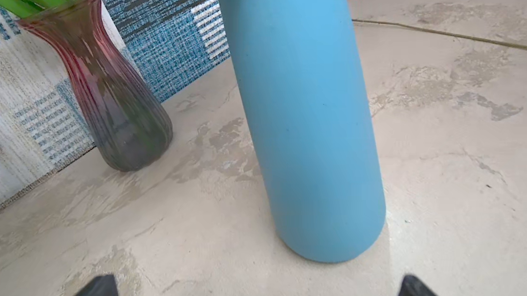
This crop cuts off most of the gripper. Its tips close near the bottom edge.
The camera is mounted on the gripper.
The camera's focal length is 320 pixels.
* **range to the tall blue vase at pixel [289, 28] from gripper tips:** 12.0 centimeters
